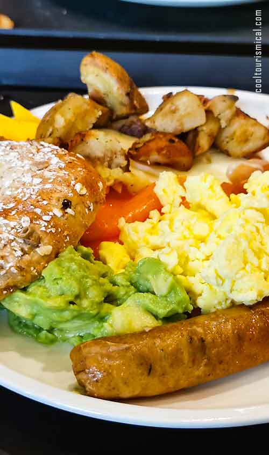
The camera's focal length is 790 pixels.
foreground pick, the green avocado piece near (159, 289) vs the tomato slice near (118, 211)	green avocado piece
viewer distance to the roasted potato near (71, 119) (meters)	0.50
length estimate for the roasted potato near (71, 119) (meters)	0.05
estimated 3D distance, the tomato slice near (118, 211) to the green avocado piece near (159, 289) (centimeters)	9
